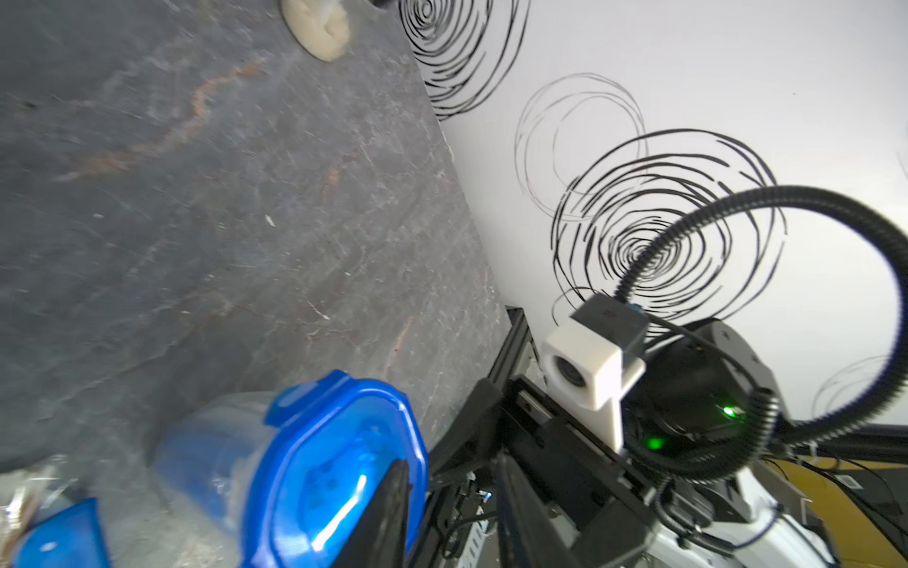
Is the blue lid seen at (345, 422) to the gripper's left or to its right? left
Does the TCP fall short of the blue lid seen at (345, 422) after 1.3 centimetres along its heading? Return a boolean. True
